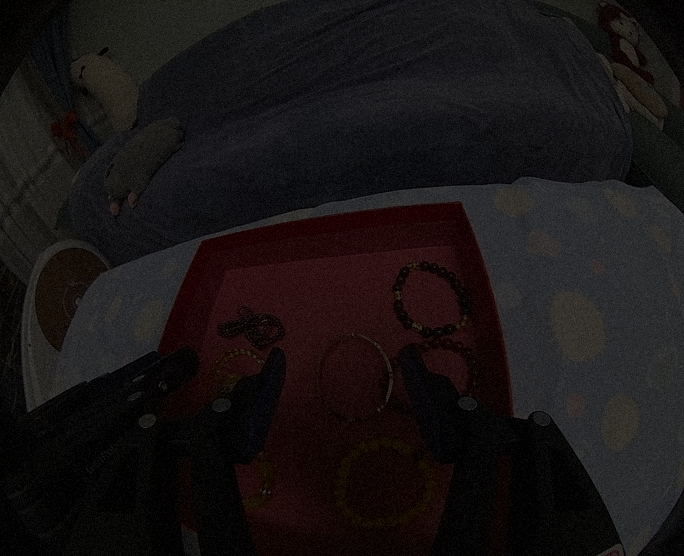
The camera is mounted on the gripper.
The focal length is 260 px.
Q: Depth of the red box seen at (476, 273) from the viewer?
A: 15.9 centimeters.
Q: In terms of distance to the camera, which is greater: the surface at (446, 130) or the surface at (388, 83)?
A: The surface at (388, 83).
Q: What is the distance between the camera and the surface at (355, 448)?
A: 14.8 centimeters.
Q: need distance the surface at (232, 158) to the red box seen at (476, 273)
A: 72.6 centimeters.
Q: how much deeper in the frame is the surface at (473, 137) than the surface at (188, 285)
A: 32.8 centimeters.
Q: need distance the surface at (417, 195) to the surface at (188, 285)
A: 25.1 centimeters.
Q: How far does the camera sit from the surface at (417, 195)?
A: 27.0 centimeters.
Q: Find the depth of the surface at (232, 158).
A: 64.5 centimeters.
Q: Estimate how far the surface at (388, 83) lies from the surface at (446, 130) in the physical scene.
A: 30.8 centimeters.
